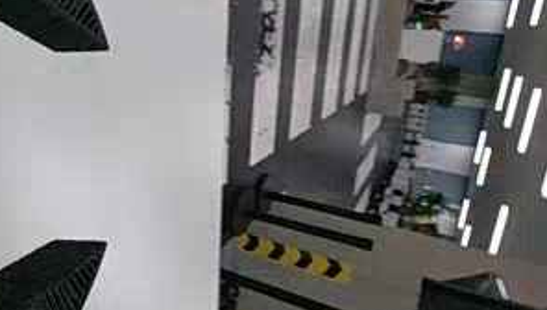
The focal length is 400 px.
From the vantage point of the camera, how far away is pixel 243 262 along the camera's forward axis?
2843 mm

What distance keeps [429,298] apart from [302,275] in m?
1.120

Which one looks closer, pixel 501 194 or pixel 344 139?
pixel 344 139

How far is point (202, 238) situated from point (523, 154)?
832.5 cm

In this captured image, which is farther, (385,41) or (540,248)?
(385,41)

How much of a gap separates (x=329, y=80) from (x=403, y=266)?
2.203 metres

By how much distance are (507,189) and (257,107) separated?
7.412 m

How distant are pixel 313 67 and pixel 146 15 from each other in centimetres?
324.2

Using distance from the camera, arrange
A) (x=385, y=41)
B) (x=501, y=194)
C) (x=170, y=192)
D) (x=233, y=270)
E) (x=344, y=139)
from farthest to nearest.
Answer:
(x=501, y=194) → (x=385, y=41) → (x=344, y=139) → (x=233, y=270) → (x=170, y=192)

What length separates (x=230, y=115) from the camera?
7.730ft

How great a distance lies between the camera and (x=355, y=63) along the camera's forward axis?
521.0 cm

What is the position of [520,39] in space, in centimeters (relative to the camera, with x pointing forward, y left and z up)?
(1049.9, -624.1, 294.7)

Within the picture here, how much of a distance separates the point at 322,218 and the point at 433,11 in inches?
310.08

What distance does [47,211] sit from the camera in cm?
41.2

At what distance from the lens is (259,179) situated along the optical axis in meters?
2.987

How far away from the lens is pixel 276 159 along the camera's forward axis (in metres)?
3.239

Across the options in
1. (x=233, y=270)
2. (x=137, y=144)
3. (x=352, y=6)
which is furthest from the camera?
(x=352, y=6)

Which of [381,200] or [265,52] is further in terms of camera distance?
[381,200]

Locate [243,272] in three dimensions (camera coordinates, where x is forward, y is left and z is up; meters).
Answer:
(2.849, 0.222, -0.831)

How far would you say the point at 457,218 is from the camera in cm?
1325.7

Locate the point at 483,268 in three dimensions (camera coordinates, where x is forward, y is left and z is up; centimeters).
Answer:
(272.6, -136.5, -74.4)

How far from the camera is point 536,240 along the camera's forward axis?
19.081ft

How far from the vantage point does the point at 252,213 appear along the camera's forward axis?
2.703 meters
